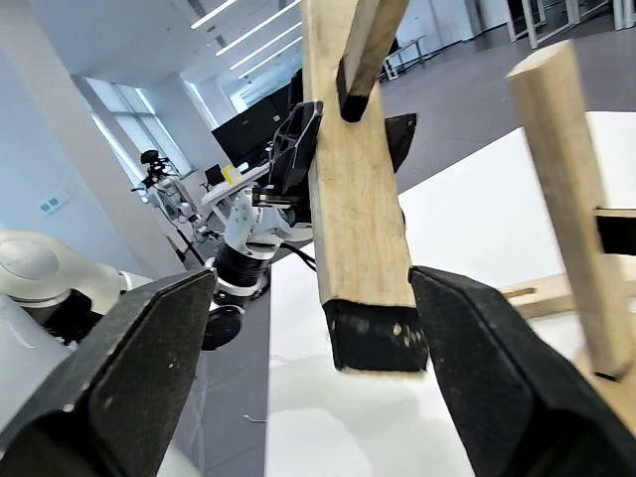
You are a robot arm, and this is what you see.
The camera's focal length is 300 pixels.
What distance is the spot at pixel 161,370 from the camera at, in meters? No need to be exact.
0.07 m
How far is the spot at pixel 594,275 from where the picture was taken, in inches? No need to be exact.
7 in
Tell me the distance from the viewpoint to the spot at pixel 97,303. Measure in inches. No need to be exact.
11 in
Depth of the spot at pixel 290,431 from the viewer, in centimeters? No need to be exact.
35 cm
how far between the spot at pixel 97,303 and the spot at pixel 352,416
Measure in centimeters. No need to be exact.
28 cm
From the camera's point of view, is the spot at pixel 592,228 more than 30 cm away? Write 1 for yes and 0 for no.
0
